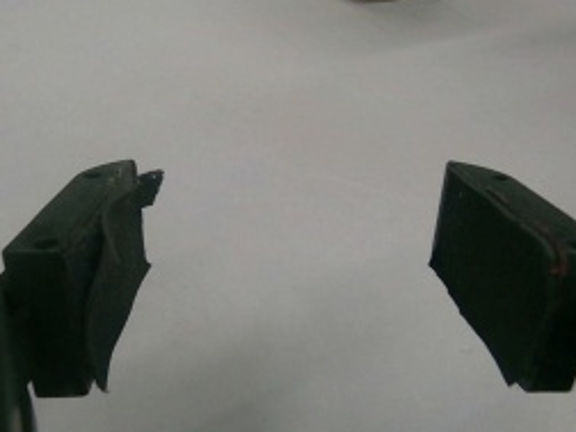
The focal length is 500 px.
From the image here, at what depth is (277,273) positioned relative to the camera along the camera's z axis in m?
0.164

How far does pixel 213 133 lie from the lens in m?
0.207

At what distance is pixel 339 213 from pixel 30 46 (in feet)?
0.550

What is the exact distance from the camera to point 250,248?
17.0cm

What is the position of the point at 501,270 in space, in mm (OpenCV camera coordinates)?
(37, 10, 88)

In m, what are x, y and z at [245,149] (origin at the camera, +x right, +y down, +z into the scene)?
(-0.018, -0.027, 0.203)

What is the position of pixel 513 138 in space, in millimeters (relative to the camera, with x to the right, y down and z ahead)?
(104, -36, 235)

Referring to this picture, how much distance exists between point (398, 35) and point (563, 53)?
100 mm

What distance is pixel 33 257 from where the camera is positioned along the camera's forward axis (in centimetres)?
7.2

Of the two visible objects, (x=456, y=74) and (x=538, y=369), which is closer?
(x=538, y=369)

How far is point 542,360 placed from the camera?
0.265 feet

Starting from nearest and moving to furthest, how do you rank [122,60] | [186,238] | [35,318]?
[35,318] → [186,238] → [122,60]

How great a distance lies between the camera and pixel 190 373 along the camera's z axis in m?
0.137

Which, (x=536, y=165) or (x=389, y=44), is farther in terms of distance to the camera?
(x=389, y=44)

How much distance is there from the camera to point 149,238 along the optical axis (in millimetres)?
166

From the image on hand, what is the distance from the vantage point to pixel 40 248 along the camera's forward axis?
74 mm

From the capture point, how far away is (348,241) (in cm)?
17.8

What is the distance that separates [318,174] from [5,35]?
168 mm

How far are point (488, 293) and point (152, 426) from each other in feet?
0.292

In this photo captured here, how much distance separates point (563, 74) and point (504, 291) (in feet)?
0.800

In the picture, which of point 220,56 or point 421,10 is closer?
point 220,56

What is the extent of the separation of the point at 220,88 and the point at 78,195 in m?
0.150

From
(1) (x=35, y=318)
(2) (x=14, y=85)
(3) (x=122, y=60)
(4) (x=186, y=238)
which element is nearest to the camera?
(1) (x=35, y=318)
